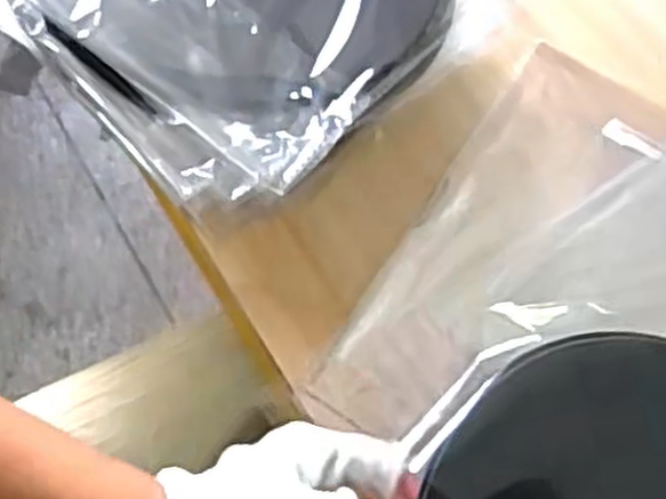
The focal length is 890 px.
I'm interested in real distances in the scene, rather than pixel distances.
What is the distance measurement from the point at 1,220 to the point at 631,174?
3.645 ft

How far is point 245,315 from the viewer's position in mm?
561

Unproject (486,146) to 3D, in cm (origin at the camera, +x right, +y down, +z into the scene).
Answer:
(10.7, -7.2, 62.5)

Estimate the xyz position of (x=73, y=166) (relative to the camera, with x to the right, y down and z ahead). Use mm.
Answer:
(-440, -141, 1497)

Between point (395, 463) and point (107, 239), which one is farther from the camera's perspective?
point (107, 239)

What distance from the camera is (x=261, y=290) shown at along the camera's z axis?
1.857 feet

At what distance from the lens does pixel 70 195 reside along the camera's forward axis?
1470 millimetres

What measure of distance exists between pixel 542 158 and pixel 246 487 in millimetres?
321

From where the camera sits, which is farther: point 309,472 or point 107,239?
point 107,239

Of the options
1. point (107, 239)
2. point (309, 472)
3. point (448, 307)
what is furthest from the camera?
point (107, 239)

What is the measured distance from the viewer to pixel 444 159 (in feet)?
2.02

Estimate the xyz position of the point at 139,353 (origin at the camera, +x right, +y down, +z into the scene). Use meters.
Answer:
(-0.137, 0.073, 0.632)

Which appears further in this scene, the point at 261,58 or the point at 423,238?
the point at 423,238

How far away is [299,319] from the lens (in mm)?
563

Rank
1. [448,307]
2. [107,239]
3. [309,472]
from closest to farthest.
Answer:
1. [309,472]
2. [448,307]
3. [107,239]

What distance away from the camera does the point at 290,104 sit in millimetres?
474

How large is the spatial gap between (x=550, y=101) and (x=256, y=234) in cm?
24.0

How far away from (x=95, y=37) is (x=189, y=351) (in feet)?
0.81

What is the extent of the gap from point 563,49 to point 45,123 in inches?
43.23

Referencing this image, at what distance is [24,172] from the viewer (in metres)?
1.49

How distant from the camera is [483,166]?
61.8cm

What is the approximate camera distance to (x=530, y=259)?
58.9 cm

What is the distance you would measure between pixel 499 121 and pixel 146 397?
311 millimetres
